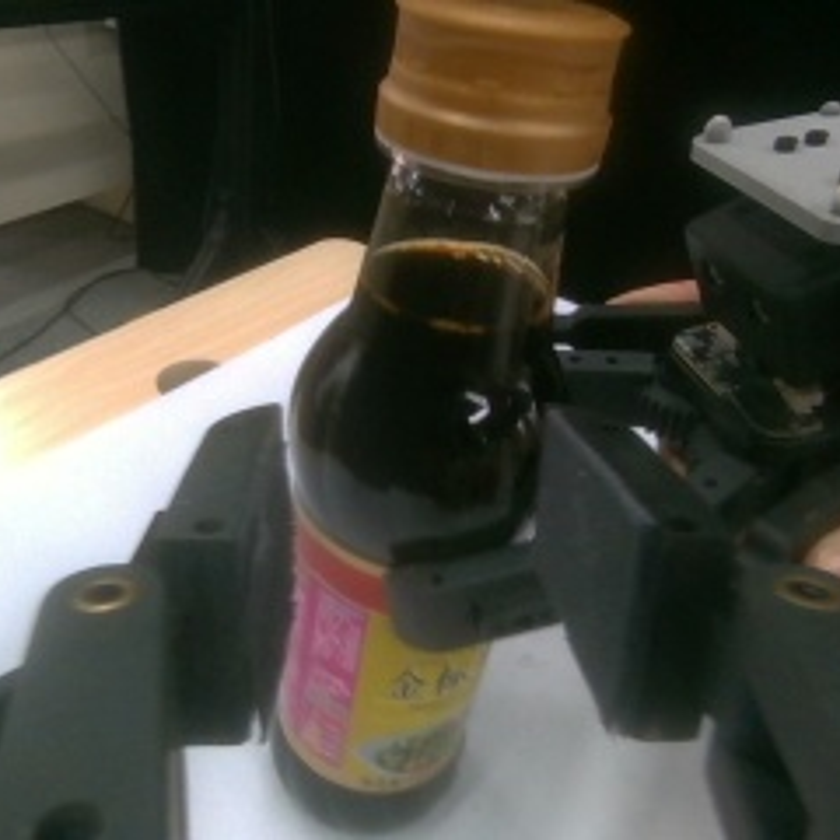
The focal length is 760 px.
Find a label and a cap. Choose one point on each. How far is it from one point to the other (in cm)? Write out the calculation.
Label: pixel (372, 694), depth ≈ 19.7 cm
Cap: pixel (495, 89), depth ≈ 11.9 cm
Offset across the image ≈ 12.5 cm
Depth offset = 19.7 − 11.9 = 7.8 cm
Straight-line distance = √(offset across the image² + depth offset²) = √(12.5² + 7.8²) = 14.7 cm
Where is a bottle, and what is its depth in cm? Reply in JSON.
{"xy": [425, 383], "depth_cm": 15.1}
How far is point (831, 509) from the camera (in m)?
0.157
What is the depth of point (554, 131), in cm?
12.2
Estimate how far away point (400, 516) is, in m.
0.159
